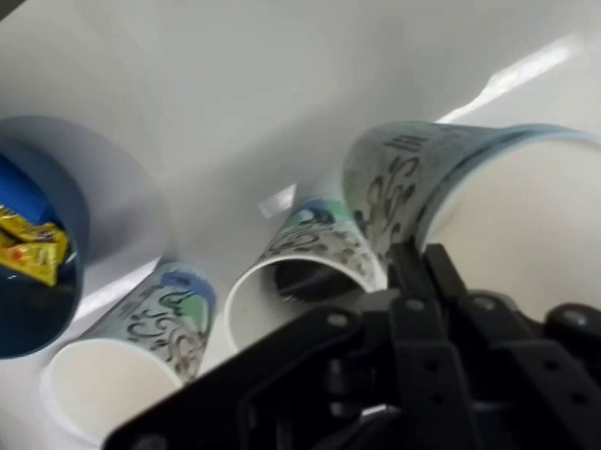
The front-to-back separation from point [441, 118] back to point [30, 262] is 8.4 cm.
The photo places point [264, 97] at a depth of 36.3 cm.
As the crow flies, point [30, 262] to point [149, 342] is 16.2 cm.
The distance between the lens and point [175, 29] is 35.3 cm.
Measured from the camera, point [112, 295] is 45.8 cm away.
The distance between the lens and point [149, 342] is 33.1 cm.
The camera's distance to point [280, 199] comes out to 39.5 cm.
